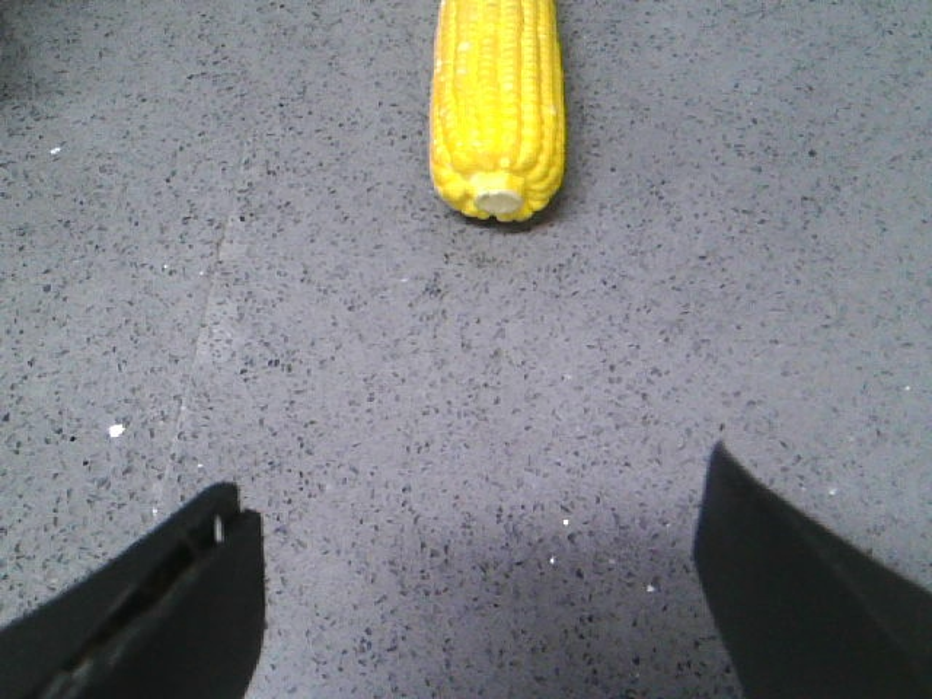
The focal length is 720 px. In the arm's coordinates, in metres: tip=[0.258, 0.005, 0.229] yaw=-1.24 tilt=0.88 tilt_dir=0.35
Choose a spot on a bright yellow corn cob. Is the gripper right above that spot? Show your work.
Bright yellow corn cob: at (497, 95)
Spot straight below the gripper: (488, 632)
Offset right in the picture ≈ 0.009 m
Offset up in the picture ≈ 0.174 m
Picture right, in the arm's axes = (cos(yaw), sin(yaw)) = (cos(-1.24), sin(-1.24)) = (0.325, -0.946)
Picture up, in the arm's axes = (-sin(yaw), cos(yaw)) = (0.946, 0.325)
Move = offset right × picture right + offset up × picture up = 0.009 × (0.325, -0.946) + 0.174 × (0.946, 0.325) = (0.168, 0.048) m
Target = tip + move = (0.258, 0.005) + (0.168, 0.048) = (0.426, 0.053) m
Length of the move = √(0.168² + 0.048²) = 0.175 m
Lined up (within 0.02 m)? 0.175 ≥ 0.02, so no
